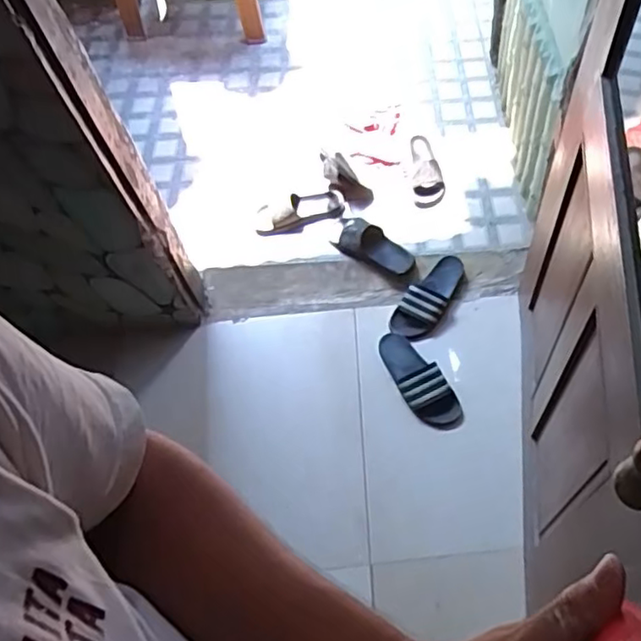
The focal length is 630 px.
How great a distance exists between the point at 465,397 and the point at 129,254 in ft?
2.701

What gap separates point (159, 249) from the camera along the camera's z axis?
54.08 inches

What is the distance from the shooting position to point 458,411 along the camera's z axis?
147.5cm

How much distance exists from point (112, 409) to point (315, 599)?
0.142 metres

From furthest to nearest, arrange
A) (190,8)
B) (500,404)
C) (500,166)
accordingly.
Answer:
(190,8) → (500,166) → (500,404)

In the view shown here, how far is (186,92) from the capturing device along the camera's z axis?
195.7 centimetres

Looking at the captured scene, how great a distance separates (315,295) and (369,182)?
402 mm

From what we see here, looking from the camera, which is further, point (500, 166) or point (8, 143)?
point (500, 166)

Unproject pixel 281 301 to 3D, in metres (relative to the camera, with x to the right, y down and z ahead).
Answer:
(-0.096, -0.056, 1.665)

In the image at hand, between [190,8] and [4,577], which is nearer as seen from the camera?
[4,577]

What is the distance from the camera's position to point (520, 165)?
66.17 inches

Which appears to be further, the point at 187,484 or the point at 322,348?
the point at 322,348

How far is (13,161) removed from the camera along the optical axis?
109.6 centimetres

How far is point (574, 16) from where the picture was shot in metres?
1.286

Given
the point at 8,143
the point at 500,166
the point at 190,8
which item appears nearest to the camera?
the point at 8,143

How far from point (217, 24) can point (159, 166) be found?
64.9cm

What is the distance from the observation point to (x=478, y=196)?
1728mm

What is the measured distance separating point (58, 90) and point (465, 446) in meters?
1.086

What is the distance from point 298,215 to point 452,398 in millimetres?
669

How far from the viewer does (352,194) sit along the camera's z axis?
5.667ft

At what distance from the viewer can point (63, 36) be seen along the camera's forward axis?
0.944 m

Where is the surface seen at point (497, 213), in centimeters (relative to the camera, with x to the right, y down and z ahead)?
(49.4, -29.8, 168.5)

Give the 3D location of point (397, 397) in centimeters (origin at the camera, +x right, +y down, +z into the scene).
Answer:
(18.7, 17.5, 151.5)
